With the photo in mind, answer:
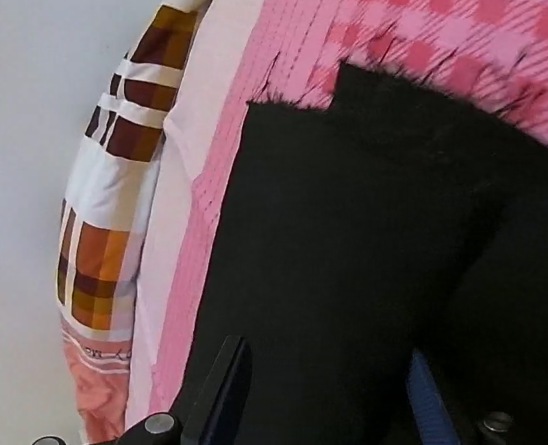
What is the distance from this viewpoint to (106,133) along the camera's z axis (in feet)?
1.816

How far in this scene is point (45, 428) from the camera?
30.95 inches

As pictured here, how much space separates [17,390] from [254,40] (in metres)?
0.873

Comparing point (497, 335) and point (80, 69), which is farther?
point (80, 69)

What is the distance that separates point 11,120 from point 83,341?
0.382m

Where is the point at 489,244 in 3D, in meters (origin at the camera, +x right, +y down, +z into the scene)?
(0.061, 0.006, 0.102)

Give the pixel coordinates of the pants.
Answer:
(394, 257)

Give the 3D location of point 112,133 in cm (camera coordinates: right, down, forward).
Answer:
(-23.3, -12.8, 53.3)

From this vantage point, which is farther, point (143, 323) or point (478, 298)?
point (143, 323)

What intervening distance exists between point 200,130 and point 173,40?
17.4cm

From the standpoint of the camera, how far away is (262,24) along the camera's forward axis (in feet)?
1.072

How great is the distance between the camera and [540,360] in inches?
3.19

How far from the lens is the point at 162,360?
1.521 ft

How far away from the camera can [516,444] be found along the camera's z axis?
0.190 ft

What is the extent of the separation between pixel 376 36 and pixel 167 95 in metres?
0.392

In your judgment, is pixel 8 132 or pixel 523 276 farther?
pixel 8 132

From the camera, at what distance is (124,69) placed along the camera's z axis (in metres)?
0.520

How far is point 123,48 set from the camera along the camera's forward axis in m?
0.587
